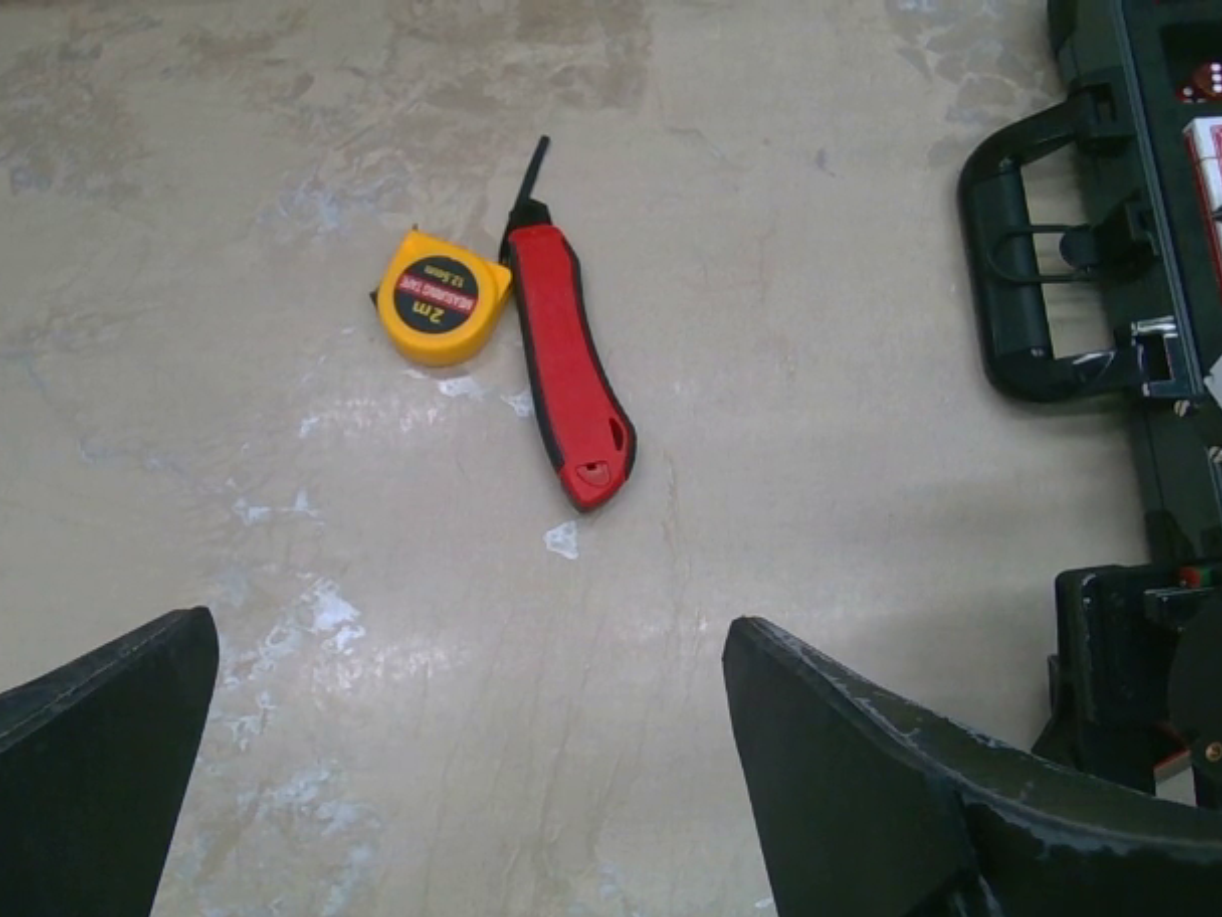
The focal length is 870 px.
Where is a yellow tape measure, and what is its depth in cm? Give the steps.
Pixel: (445, 290)
Edges: (413, 361), (461, 248)
Apparent span = √((461 − 413)² + (361 − 248)²) = 123 px
Actual span ≈ 5.9 cm
Depth = focal length × actual span / apparent span = 870 × 5.9 / 123 = 41.7 cm
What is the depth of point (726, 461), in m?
0.40
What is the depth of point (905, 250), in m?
0.42
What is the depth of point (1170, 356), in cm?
35.1
